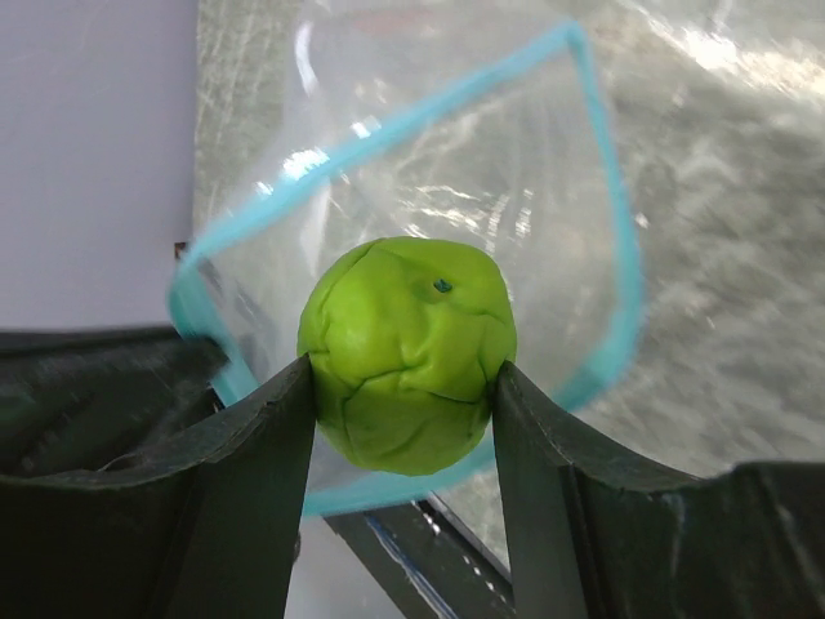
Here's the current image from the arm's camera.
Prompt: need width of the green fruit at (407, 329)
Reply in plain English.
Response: Probably around 2.1 in.

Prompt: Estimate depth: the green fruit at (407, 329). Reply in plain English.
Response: I'd estimate 4.9 in.

